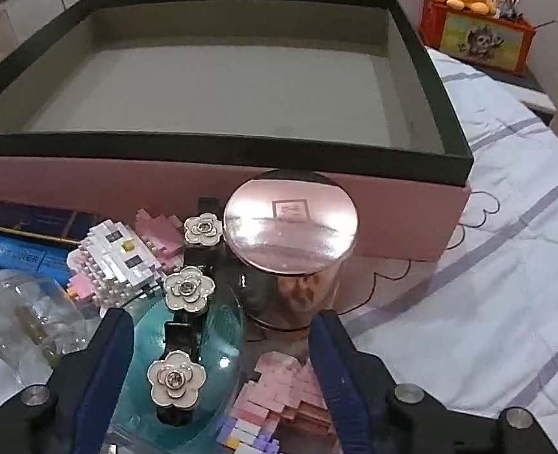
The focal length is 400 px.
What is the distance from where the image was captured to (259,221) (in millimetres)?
132

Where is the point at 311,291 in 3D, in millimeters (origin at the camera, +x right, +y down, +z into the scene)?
(11, 22, 133)

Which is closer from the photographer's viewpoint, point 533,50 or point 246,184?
point 246,184

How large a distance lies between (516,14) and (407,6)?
371mm

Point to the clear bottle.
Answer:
(36, 313)

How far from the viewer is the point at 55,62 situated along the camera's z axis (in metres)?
0.275

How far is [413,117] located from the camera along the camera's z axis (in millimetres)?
224

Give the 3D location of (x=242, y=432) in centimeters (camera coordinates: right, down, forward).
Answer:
(-0.9, 6.3, 11.1)

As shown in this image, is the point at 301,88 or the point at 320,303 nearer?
the point at 320,303

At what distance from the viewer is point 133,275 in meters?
0.145

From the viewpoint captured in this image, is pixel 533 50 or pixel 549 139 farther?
pixel 533 50

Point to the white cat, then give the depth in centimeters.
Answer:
[113, 264], 14.6 centimeters

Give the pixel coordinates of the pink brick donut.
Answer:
[287,436]

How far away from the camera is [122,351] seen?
0.099 metres

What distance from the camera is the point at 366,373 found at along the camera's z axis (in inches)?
3.40

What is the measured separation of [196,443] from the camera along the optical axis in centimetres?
11.4

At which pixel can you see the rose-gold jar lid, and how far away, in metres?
(291,222), 0.132 metres

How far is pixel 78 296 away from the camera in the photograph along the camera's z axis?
0.144 m

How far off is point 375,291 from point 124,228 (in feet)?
0.363

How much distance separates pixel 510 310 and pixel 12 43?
3.912 feet

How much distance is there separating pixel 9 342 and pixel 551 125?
174.7cm
